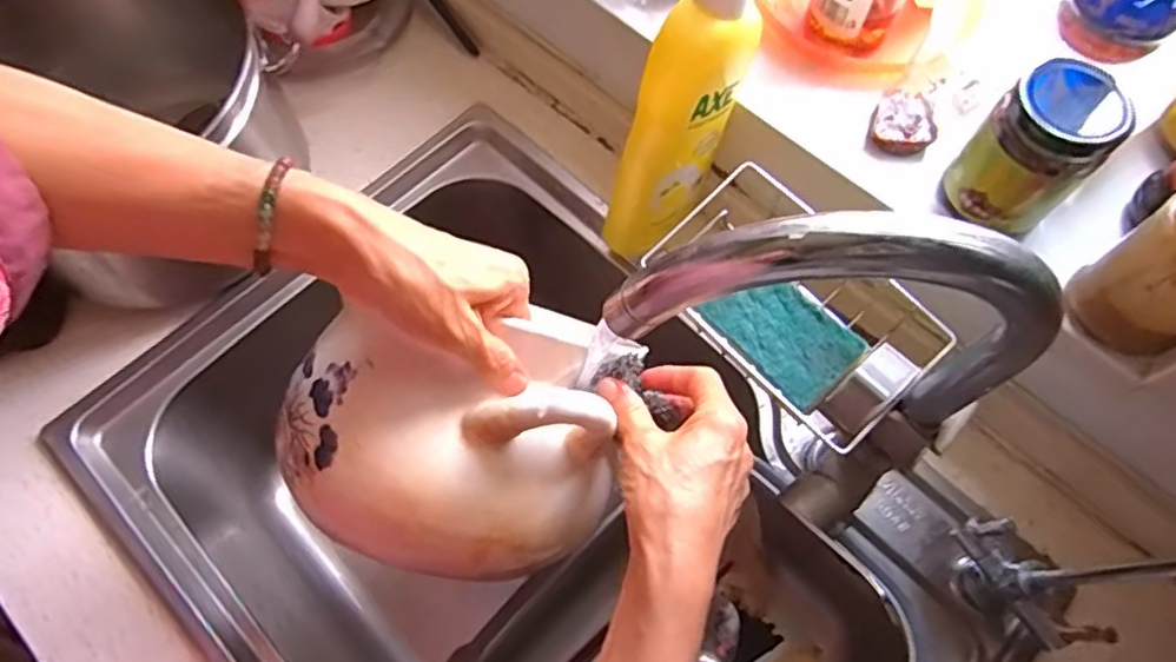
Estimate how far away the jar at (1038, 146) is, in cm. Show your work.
Edge pixels: (960, 218), (1107, 72)
True size ≈ 12.6 cm
Size in pixels = √((1107 − 960)² + (218 − 72)²) = 207 px
Focal length ≈ 710 px
Depth = focal length × true size ÷ size in pixels = 710 × 12.6 ÷ 207 = 43.2 cm
